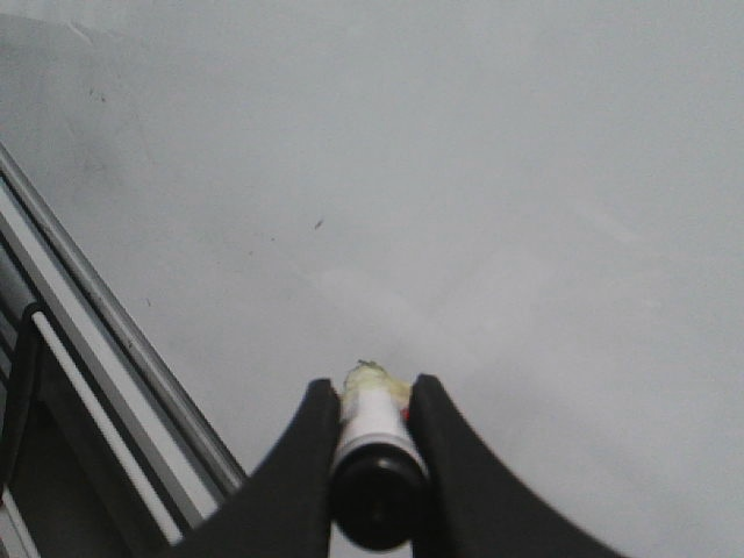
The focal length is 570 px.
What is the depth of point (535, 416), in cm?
21.2
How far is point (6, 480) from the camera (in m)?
0.64
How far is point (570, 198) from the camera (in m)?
0.19
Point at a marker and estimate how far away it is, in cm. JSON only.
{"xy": [378, 471], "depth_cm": 8.0}
